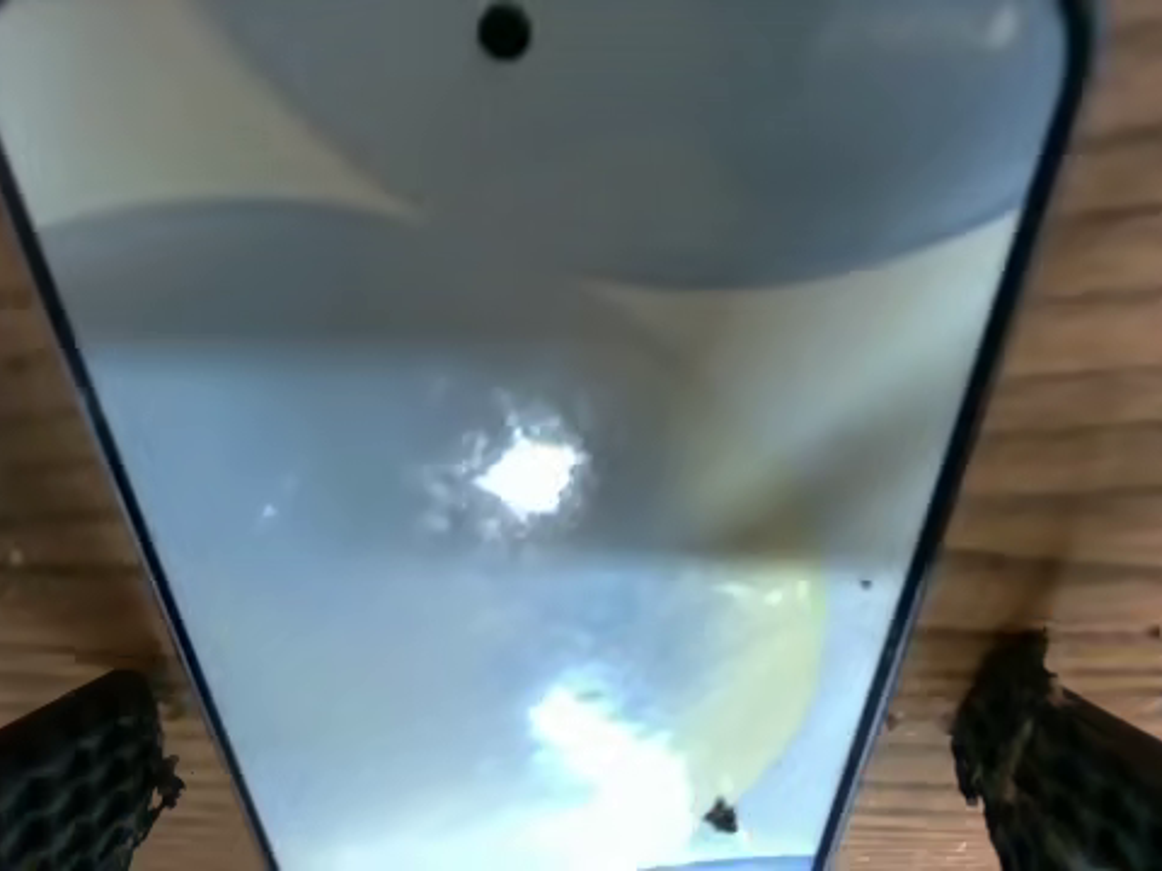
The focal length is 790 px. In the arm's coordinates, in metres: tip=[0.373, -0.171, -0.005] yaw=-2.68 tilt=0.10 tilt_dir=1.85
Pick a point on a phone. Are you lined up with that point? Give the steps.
Phone: pixel (531, 277)
Going straight down, the gripper lands at: (534, 715)
Gap right in the image ~ -0.001 m
Gap up in the image ~ 0.057 m
Image right, in the arm's axes = (cos(yaw), sin(yaw)) = (cos(-2.68), sin(-2.68)) = (-0.895, -0.445)
Image up, in the arm's axes = (-sin(yaw), cos(yaw)) = (0.445, -0.895)
Move = gap right * image right + gap up * image up = -0.001 * (-0.895, -0.445) + 0.057 * (0.445, -0.895) = (0.026, -0.051) m
New position = tip + move = (0.373, -0.171) + (0.026, -0.051) = (0.399, -0.222) m
Distance to move = sqrt(0.026**2 + (-0.051)**2) = 0.057 m
Lined up (within 0.02 m)? 0.057 >= 0.02, so no
